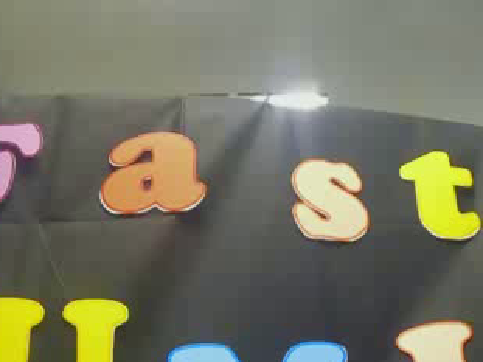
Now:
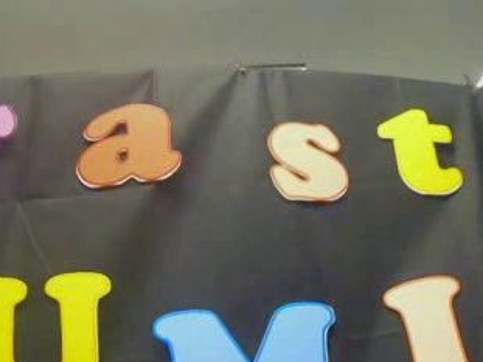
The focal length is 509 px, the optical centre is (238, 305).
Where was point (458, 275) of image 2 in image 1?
[471, 321]
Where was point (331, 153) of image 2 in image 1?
[353, 192]
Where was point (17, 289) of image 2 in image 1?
[35, 311]
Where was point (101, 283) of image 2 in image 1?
[119, 311]
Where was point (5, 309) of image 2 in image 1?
[21, 331]
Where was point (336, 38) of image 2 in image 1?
[360, 70]
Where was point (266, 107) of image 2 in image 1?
[292, 143]
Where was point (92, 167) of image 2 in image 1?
[115, 193]
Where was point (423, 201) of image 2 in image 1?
[440, 245]
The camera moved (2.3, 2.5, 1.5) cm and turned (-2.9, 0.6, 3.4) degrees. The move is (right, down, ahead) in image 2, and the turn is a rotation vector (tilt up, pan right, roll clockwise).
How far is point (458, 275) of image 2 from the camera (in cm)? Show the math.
Match in image 1: (471, 321)
Lens distortion: too large to triangulate
Depth ≈ 99.0 cm
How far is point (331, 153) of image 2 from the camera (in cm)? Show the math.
Match in image 1: (353, 192)
Lens distortion: too large to triangulate
Depth ≈ 106.7 cm
